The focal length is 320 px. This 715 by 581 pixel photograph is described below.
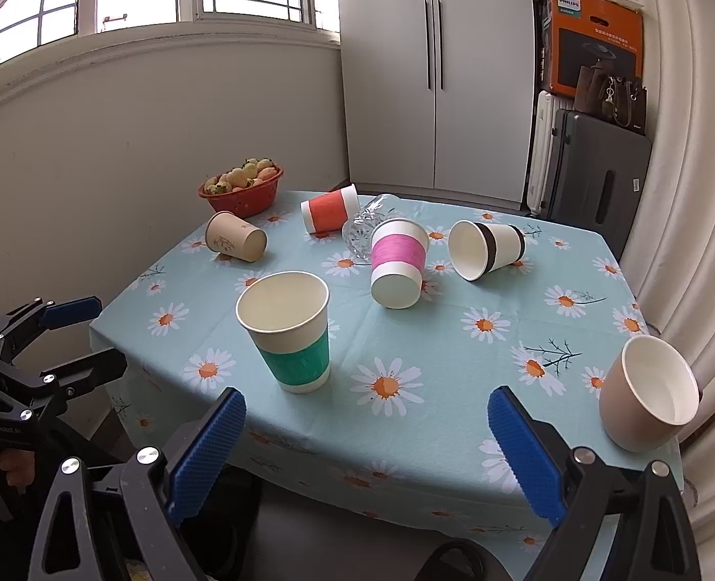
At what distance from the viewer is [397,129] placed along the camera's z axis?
153.7cm

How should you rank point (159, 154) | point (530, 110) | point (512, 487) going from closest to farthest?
point (512, 487) → point (159, 154) → point (530, 110)

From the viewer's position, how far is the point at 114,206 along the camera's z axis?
595 millimetres

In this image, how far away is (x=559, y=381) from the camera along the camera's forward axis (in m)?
0.253

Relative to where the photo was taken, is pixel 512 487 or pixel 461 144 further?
pixel 461 144

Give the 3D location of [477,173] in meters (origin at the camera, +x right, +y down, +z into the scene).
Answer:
(0.642, -0.636, 1.523)

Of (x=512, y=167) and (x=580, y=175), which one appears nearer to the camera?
(x=580, y=175)

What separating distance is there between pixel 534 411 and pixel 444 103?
157.5 cm

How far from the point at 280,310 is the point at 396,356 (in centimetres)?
12.0

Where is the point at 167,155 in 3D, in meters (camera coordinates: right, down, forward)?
(-0.540, -0.389, 0.713)

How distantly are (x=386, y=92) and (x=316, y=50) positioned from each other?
43.5cm

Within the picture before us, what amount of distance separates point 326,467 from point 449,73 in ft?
5.471

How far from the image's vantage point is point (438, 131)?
4.814ft

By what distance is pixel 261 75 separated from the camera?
3.129ft

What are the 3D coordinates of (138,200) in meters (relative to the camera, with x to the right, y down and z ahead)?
(-0.584, -0.247, 0.664)

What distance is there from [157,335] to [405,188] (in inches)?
64.11

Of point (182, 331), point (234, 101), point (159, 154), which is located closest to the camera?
point (182, 331)

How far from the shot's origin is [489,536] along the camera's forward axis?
10.55 inches

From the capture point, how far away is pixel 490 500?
0.191 metres

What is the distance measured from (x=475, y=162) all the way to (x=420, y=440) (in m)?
1.607

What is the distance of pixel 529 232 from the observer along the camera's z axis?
0.489m

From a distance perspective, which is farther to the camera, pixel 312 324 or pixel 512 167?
pixel 512 167

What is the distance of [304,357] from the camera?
0.241 metres
